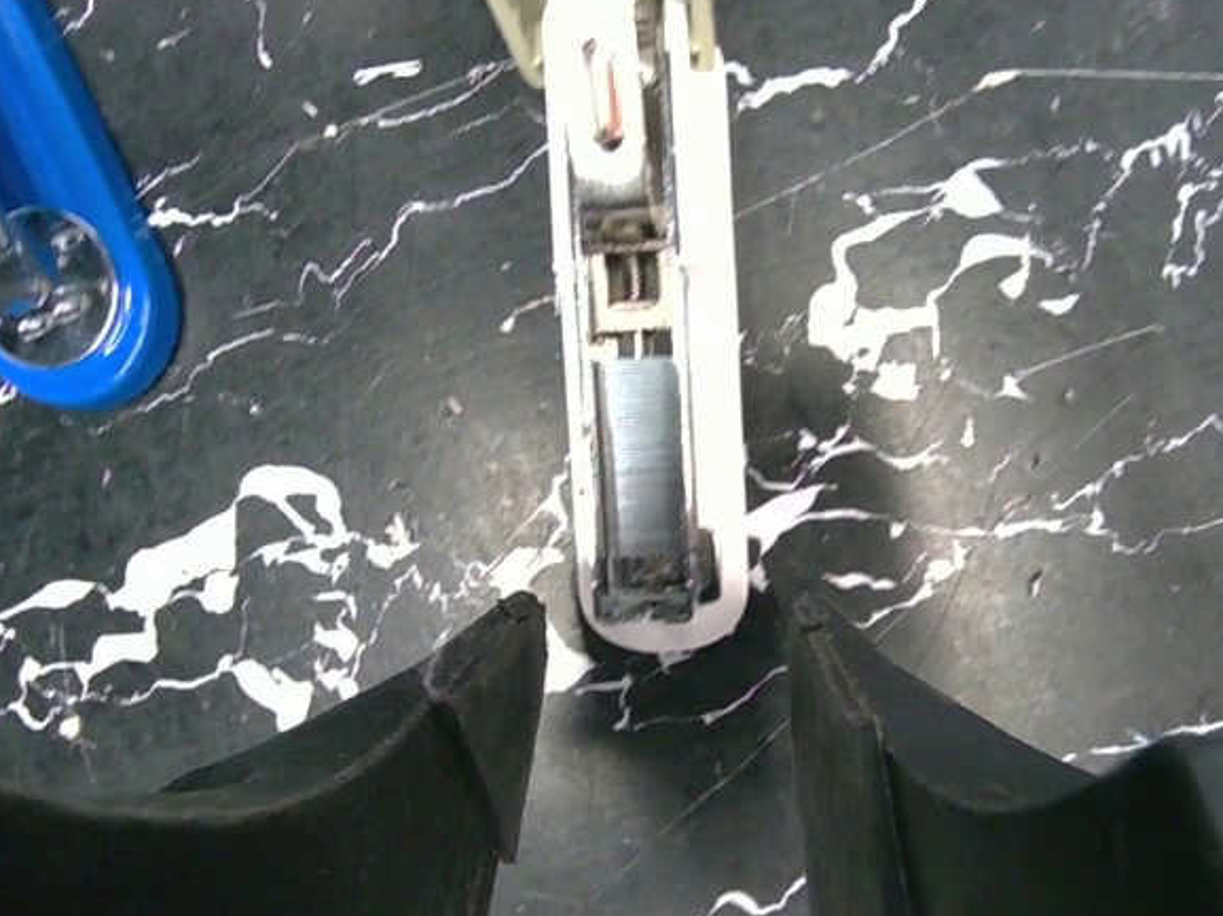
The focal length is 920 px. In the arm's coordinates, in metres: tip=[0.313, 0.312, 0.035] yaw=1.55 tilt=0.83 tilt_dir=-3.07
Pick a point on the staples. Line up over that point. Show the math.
Staples: at (642, 464)
Where the gripper would land: (660, 612)
Offset right in the picture ≈ -0.003 m
Offset up in the picture ≈ 0.025 m
Picture right, in the arm's axes = (cos(yaw), sin(yaw)) = (cos(1.55), sin(1.55)) = (0.021, 1.000)
Picture up, in the arm's axes = (-sin(yaw), cos(yaw)) = (-1.000, 0.021)
Move = offset right × picture right + offset up × picture up = -0.003 × (0.021, 1.000) + 0.025 × (-1.000, 0.021) = (-0.025, -0.002) m
New position = tip + move = (0.313, 0.312) + (-0.025, -0.002) = (0.288, 0.310) m
Length of the move = √((-0.025)² + (-0.002)²) = 0.025 m
Lined up to begin with (within 0.02 m)? 0.025 ≥ 0.02, so no
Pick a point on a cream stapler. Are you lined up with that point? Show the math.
Cream stapler: at (716, 369)
Where the gripper would land: (660, 612)
Offset right in the picture ≈ 0.009 m
Offset up in the picture ≈ 0.039 m
Picture right, in the arm's axes = (cos(yaw), sin(yaw)) = (cos(1.55), sin(1.55)) = (0.021, 1.000)
Picture up, in the arm's axes = (-sin(yaw), cos(yaw)) = (-1.000, 0.021)
Move = offset right × picture right + offset up × picture up = 0.009 × (0.021, 1.000) + 0.039 × (-1.000, 0.021) = (-0.039, 0.010) m
New position = tip + move = (0.313, 0.312) + (-0.039, 0.010) = (0.274, 0.322) m
Length of the move = √((-0.039)² + 0.010²) = 0.040 m
Lined up (within 0.02 m)? 0.040 ≥ 0.02, so no
